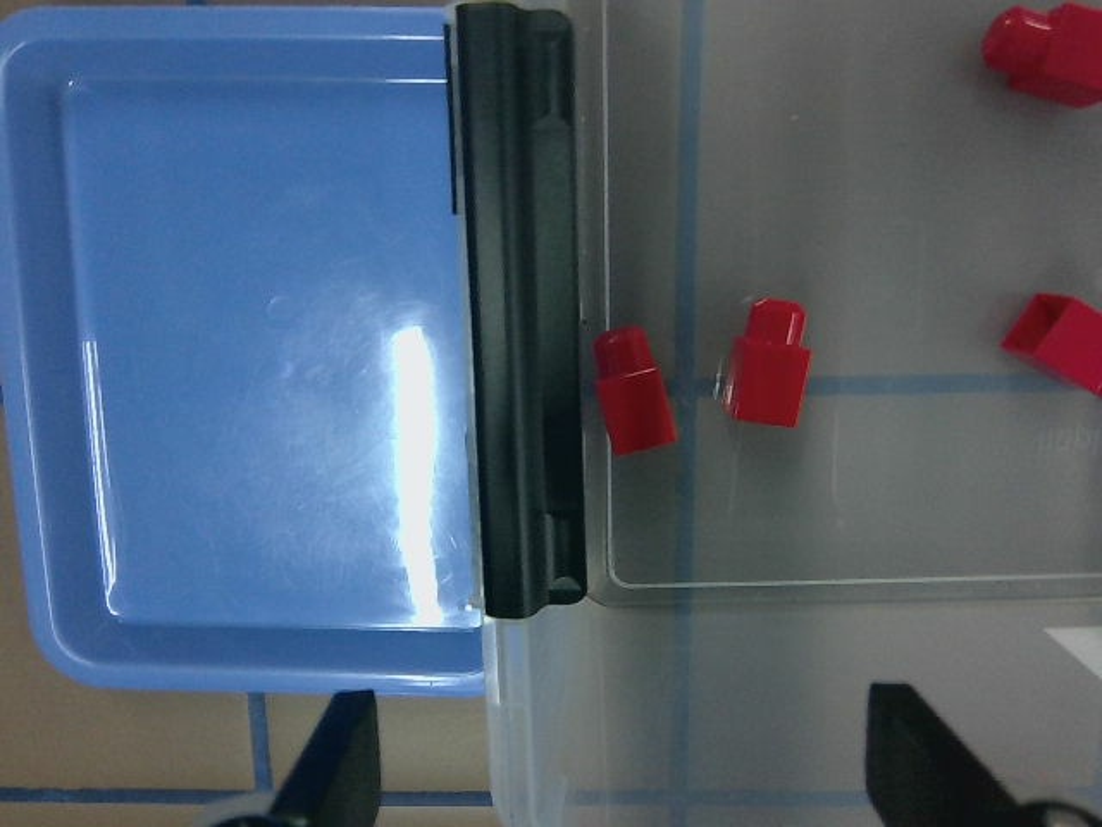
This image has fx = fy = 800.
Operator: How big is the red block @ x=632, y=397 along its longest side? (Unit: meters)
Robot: 0.06 m, roughly.
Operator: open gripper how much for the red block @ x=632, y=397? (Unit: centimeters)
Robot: My estimate is 3 cm.
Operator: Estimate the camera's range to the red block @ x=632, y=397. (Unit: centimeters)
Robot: Approximately 38 cm.
